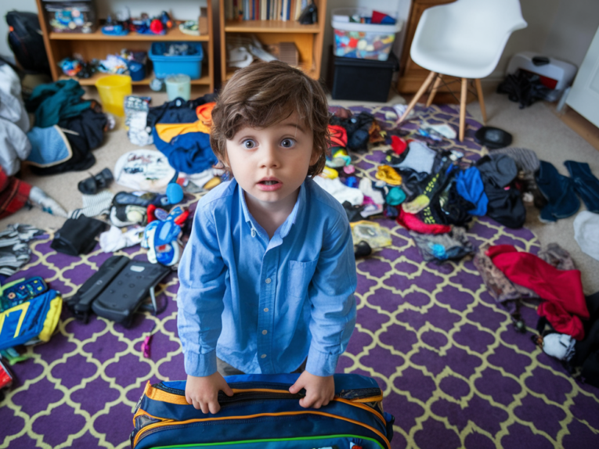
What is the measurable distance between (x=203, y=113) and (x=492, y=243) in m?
1.79

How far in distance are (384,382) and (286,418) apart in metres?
0.82

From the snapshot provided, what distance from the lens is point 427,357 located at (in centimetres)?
164

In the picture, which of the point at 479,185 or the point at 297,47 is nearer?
the point at 479,185

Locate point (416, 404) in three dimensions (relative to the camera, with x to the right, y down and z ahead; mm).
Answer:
(394, 609, 1483)

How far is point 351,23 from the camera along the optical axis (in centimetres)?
298

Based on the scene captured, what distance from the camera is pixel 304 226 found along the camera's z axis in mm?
783

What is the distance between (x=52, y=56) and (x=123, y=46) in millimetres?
547

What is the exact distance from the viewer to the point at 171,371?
1.48 meters

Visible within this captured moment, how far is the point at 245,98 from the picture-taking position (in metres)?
0.65

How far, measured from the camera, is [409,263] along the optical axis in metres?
2.04

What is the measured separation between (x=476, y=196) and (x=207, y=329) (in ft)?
6.34

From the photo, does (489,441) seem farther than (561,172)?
No

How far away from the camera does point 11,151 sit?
6.73 ft

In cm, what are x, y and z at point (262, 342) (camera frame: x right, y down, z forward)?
(-8, 25, 91)

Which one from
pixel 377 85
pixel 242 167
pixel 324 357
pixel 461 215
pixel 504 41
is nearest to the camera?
pixel 242 167

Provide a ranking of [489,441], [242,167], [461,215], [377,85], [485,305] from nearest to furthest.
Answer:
[242,167], [489,441], [485,305], [461,215], [377,85]

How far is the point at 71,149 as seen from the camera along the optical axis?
7.65ft

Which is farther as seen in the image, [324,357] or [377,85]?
[377,85]

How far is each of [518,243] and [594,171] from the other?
980 millimetres

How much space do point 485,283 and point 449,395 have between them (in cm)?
63

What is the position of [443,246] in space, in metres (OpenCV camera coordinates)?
(0.68, 0.10, 2.09)

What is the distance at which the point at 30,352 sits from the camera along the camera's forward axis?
1.48 metres
